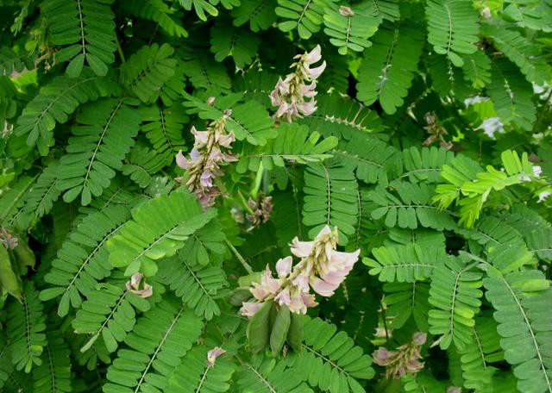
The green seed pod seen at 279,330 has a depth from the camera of 21.7 in.
